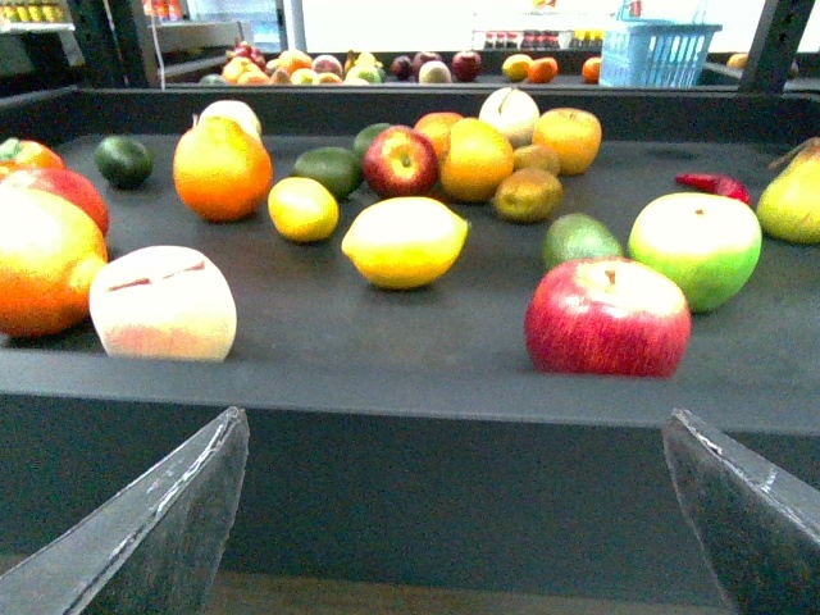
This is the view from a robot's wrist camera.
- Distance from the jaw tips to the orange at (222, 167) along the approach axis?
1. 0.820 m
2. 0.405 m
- 2
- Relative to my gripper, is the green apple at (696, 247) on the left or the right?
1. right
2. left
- 1
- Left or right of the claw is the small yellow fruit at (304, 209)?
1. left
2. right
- 1
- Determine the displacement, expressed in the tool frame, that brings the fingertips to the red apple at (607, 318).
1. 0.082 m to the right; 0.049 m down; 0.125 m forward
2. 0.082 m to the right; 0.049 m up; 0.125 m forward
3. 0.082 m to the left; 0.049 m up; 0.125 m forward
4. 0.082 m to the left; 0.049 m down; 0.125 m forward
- 1
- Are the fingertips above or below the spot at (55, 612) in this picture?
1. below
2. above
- 2
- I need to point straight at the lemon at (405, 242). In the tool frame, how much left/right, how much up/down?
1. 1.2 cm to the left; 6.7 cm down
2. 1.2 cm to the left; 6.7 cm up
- 1
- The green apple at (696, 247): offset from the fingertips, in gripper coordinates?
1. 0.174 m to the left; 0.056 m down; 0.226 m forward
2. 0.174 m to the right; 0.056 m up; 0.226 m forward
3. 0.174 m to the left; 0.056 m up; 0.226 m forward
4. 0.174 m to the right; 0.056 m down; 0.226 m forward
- 4
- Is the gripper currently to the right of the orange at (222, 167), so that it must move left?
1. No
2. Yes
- 2
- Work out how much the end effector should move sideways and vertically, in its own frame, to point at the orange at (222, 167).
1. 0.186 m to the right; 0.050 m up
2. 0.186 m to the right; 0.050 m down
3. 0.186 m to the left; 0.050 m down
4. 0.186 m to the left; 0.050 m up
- 3
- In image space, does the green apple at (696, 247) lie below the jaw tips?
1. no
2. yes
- 1
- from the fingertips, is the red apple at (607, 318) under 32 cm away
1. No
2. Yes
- 2
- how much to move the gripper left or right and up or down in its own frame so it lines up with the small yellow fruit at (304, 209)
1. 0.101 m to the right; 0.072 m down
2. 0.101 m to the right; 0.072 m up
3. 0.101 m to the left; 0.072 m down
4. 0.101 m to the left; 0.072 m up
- 3
